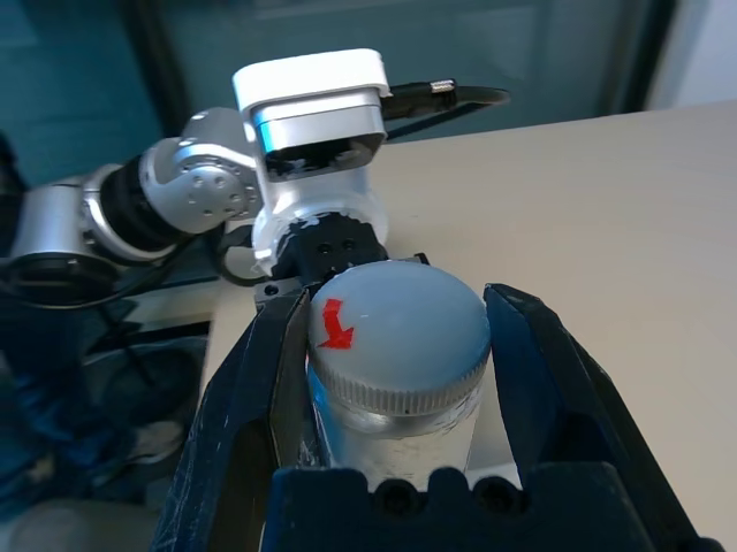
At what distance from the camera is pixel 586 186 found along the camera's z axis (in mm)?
560

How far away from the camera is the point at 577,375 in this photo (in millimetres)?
88

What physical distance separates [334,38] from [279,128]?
1193 mm

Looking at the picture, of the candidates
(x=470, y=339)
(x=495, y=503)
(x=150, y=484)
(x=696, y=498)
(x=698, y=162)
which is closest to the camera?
(x=495, y=503)

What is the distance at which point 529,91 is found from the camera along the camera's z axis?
4.494 feet

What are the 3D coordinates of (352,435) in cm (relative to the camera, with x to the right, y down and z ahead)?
(-0.3, 4.6, 13.1)

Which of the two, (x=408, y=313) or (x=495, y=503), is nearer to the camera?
(x=495, y=503)

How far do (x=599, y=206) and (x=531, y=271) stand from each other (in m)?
0.15

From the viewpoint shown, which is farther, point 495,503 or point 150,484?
point 150,484

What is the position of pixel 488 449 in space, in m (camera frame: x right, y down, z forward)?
(0.084, 0.115, 0.302)

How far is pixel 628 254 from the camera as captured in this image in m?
0.45

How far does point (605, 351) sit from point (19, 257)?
422 mm

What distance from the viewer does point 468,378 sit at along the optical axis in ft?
0.38

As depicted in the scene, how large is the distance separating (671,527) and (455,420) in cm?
6.8

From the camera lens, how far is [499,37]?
126.2cm

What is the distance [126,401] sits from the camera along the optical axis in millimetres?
1288

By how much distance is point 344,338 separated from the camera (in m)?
0.12

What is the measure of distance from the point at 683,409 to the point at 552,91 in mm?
1299

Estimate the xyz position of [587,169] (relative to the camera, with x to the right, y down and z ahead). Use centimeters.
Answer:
(29.6, -14.0, 59.4)

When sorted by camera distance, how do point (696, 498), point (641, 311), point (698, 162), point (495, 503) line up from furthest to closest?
point (698, 162) > point (641, 311) > point (696, 498) > point (495, 503)

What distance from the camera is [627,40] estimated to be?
4.262ft

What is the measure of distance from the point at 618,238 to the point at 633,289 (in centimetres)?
8.1

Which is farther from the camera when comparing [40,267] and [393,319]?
[40,267]
